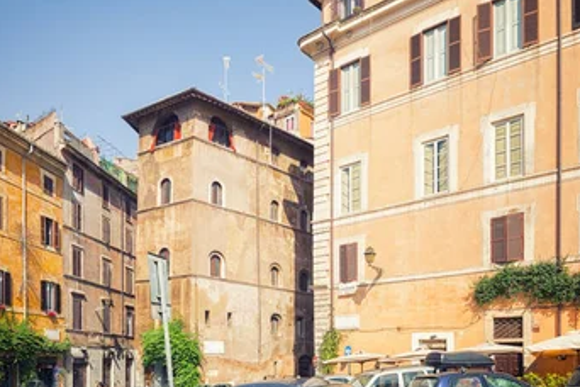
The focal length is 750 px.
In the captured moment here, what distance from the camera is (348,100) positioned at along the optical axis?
1143 inches

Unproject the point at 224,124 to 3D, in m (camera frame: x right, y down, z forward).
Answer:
(-3.46, -3.64, 39.35)

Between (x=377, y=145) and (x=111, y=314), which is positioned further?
(x=111, y=314)

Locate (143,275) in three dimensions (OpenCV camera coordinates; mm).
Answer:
(-8040, 4501, 40736)

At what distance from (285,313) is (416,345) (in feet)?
55.7

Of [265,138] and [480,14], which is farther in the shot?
[265,138]

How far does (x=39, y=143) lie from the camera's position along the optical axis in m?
38.8

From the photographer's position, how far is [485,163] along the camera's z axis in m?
23.7

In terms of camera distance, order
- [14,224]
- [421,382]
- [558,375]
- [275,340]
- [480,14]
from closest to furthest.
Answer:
[421,382], [558,375], [480,14], [14,224], [275,340]

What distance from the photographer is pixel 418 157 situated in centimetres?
2584

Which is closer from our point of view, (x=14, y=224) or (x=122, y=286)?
(x=14, y=224)

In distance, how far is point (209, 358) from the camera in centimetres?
3600

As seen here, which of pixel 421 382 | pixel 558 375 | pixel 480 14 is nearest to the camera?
pixel 421 382

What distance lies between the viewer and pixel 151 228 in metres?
38.5

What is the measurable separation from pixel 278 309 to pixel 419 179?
56.9ft

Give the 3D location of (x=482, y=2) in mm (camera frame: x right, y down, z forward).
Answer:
(6246, -6199, 24285)

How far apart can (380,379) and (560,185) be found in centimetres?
839

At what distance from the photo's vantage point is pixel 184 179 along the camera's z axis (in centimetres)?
3726

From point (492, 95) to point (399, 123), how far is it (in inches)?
154

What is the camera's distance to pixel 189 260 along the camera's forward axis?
1430 inches

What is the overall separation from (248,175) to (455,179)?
1746 cm

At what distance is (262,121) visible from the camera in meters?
40.8

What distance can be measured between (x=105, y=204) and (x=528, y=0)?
28011mm
